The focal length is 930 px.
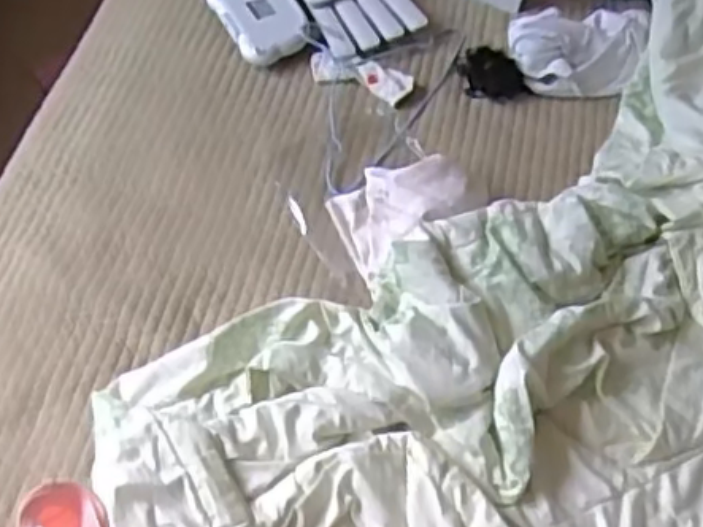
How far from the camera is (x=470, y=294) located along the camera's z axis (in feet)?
3.52

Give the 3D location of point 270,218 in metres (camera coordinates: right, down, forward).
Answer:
(-0.105, -0.059, 1.207)

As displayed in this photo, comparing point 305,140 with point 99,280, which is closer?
point 99,280

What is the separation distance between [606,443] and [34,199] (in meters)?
0.77

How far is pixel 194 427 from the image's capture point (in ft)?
3.21

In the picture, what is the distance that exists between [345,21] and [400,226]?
1.350 feet

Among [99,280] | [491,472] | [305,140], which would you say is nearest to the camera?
[491,472]

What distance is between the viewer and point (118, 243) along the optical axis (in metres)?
1.15

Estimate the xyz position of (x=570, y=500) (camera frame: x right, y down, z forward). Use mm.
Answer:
(234, 254, 1015)

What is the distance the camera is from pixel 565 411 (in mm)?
1069

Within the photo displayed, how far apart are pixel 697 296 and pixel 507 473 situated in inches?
14.34

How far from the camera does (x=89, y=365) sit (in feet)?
3.49

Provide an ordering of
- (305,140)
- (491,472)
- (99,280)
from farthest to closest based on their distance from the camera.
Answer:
(305,140) → (99,280) → (491,472)

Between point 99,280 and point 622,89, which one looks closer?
point 99,280

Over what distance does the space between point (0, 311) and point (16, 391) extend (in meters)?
0.11

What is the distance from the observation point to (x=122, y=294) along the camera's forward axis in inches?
43.90

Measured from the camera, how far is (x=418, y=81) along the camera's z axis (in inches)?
54.61

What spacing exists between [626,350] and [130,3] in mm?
886

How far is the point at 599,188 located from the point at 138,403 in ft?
2.13

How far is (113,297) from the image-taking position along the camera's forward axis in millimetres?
1110

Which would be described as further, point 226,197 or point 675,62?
point 675,62

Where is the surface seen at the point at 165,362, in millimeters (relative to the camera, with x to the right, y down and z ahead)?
(-208, 111, 1038)

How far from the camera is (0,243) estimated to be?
1155 millimetres
